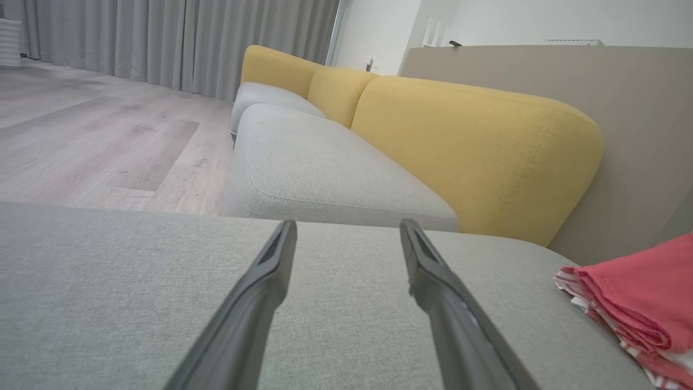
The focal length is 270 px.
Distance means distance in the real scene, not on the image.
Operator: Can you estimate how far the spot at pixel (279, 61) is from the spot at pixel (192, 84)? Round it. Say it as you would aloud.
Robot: one hundred twenty-five centimetres
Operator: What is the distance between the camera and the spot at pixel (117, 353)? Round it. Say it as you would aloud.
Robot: fourteen centimetres
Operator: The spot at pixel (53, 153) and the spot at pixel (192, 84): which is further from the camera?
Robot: the spot at pixel (192, 84)
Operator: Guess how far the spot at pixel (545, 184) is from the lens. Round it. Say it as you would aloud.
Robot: sixty-four centimetres
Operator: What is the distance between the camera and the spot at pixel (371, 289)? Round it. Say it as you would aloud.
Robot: twenty-five centimetres
